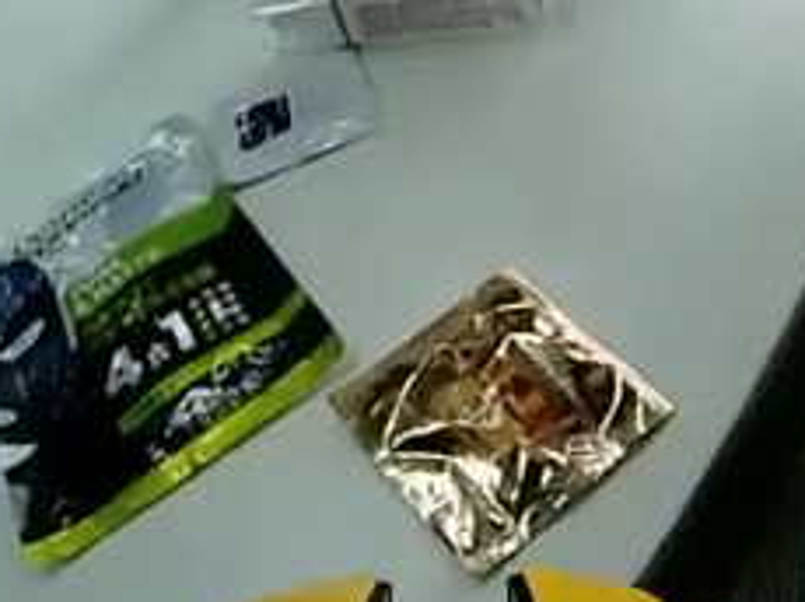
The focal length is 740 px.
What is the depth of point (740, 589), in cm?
14.6
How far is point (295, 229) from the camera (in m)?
0.237
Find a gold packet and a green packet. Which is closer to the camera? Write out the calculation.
Gold packet: pixel (498, 414), depth ≈ 17.7 cm
Green packet: pixel (148, 334), depth ≈ 21.9 cm
Comparison: 17.7 < 21.9
Answer: gold packet
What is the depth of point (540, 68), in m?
0.262
